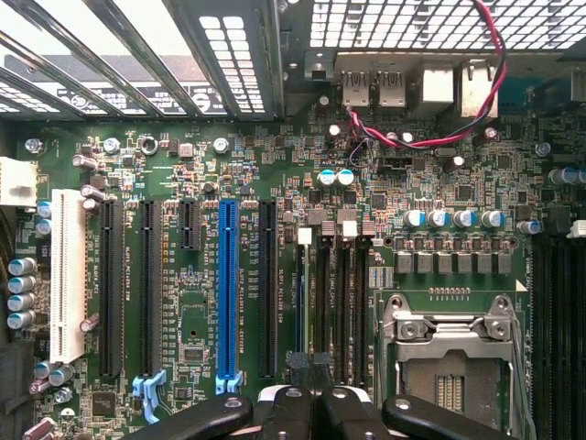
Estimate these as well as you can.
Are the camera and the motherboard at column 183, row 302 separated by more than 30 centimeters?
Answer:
No
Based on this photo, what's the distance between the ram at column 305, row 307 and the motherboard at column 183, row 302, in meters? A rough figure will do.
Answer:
0.06 meters
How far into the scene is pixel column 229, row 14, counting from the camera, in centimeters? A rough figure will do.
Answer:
9 centimeters
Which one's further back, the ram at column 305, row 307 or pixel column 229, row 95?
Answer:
The ram at column 305, row 307
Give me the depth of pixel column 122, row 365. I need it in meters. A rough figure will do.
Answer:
0.19 meters
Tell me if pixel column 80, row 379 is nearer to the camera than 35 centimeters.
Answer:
Yes
